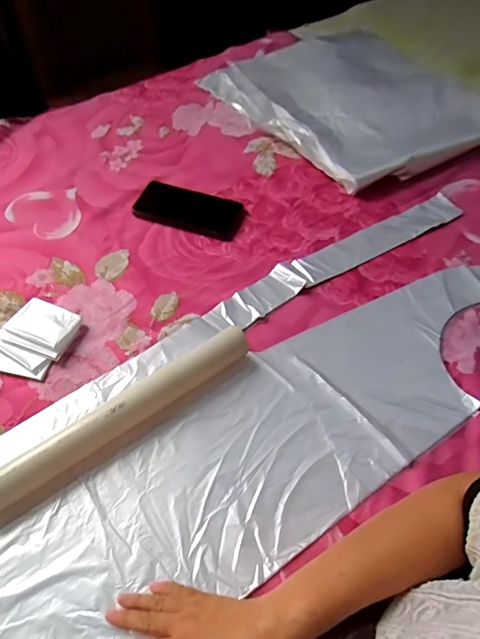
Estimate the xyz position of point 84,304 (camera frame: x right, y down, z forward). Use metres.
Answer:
(-0.215, -0.015, 0.555)

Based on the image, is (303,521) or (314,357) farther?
(314,357)

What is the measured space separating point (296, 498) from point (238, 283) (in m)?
0.32

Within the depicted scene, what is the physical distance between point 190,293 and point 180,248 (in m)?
0.09

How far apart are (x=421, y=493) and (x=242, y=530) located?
0.550ft

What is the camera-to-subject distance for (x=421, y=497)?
0.34 meters

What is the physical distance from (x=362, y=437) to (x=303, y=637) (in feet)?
0.77

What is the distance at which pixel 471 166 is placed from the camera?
0.78m

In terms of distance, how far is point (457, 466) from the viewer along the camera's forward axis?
451 mm

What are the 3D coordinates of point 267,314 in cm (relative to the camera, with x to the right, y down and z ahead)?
(3.1, 0.4, 57.0)

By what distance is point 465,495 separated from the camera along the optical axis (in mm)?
329

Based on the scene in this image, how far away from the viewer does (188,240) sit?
0.65 meters

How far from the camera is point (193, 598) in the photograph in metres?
0.31

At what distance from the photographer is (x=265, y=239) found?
2.181 feet

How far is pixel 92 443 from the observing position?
0.40 metres

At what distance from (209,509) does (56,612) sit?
0.18 metres

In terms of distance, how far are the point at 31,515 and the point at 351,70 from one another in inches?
36.46

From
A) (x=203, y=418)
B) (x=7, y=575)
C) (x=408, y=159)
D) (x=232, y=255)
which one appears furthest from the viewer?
(x=408, y=159)

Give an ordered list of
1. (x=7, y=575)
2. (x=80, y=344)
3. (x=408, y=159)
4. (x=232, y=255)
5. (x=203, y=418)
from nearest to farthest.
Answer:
(x=7, y=575)
(x=203, y=418)
(x=80, y=344)
(x=232, y=255)
(x=408, y=159)

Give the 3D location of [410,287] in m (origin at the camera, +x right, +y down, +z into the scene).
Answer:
(0.220, -0.027, 0.608)

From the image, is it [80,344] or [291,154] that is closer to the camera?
[80,344]

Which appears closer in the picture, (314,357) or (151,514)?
(151,514)

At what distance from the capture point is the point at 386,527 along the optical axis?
12.52 inches
